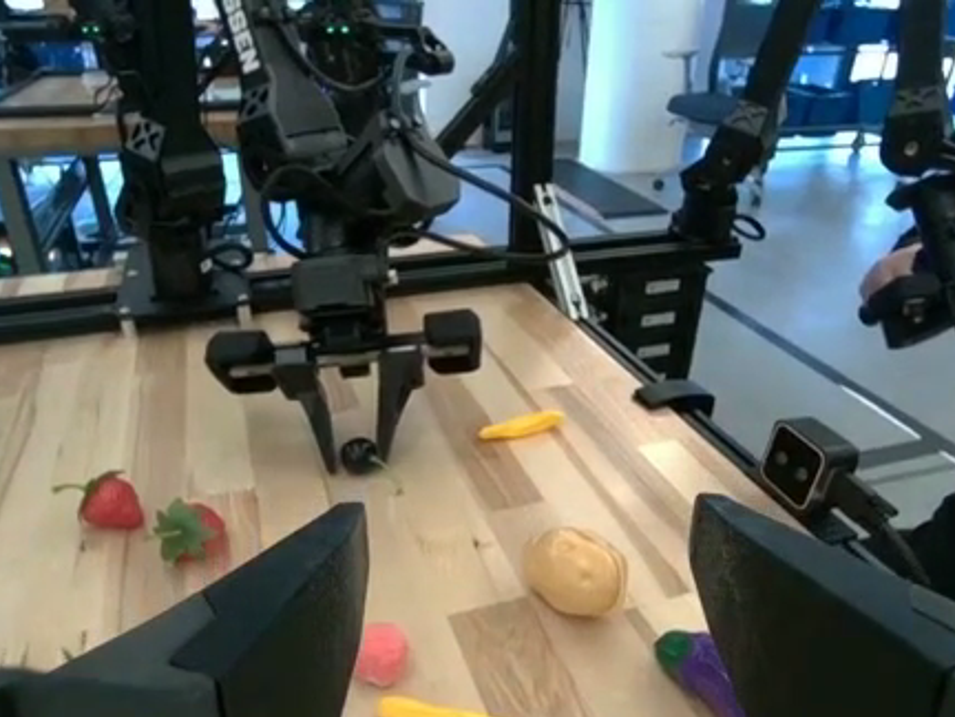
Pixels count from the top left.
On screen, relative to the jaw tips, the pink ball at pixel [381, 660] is lower.
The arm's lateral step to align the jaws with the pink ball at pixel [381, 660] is 0.048 m left.
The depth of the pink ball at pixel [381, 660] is 0.335 m.
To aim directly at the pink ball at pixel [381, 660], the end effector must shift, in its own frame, down.
